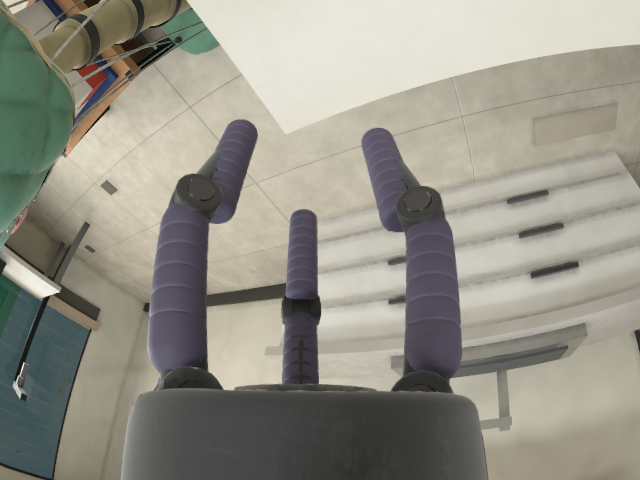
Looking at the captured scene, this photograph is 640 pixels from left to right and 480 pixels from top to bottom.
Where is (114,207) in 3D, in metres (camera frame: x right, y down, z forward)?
(-1.673, -0.265, 2.127)

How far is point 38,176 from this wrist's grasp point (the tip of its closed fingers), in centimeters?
40.9

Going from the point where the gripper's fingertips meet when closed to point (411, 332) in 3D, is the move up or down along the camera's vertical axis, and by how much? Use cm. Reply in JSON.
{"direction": "down", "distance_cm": 4.5}

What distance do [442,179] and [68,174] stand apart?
268.6 centimetres

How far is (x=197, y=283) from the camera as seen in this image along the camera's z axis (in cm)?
6.7

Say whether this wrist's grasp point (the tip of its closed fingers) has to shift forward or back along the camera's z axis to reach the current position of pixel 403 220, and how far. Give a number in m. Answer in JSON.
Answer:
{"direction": "back", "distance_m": 0.043}

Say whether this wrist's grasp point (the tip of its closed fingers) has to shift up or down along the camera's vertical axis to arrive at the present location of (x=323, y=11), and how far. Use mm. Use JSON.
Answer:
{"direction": "up", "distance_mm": 356}

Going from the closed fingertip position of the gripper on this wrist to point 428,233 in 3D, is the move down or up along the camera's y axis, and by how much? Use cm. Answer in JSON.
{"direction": "down", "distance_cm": 2.3}

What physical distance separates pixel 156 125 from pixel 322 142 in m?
0.939

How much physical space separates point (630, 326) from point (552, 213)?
78.6 centimetres

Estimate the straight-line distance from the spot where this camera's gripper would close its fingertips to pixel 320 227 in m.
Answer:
1.850

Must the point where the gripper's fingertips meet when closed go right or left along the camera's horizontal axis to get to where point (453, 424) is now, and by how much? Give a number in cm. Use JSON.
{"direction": "right", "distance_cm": 2.6}

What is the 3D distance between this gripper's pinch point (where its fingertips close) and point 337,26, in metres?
0.461

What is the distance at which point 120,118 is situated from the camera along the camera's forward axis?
1440 millimetres

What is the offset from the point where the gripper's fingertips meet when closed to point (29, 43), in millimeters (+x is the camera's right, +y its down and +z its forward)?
(-375, -233, 87)

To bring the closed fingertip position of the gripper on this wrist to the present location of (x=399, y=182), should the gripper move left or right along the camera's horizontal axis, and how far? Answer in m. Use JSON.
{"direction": "right", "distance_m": 0.031}

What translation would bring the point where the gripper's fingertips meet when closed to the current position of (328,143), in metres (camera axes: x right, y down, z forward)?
(0.048, -0.465, 1.389)

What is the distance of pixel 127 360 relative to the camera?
130.87 inches

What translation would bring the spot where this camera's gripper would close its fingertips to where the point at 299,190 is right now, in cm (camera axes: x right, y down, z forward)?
(-11.6, -26.8, 168.4)

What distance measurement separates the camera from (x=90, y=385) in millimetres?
2740
